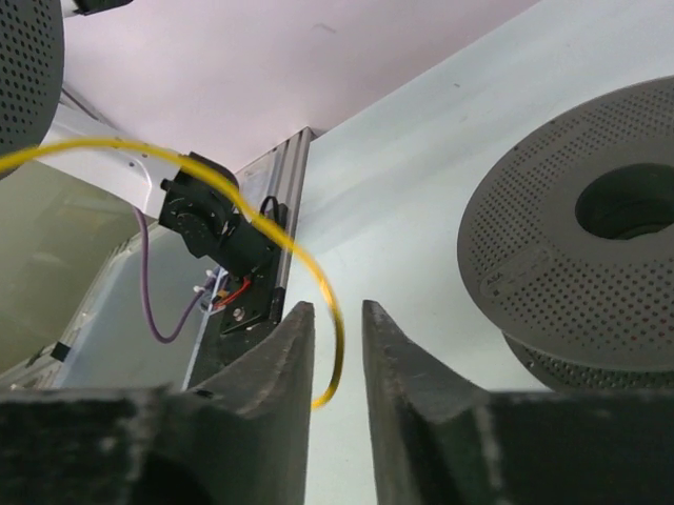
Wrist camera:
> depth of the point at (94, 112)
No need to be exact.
78cm
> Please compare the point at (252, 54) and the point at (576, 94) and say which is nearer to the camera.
the point at (576, 94)
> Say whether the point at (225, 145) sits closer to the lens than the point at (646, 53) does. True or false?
false
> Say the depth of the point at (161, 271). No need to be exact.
78cm
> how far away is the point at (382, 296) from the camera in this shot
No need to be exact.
41cm
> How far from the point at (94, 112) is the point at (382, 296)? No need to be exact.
66cm
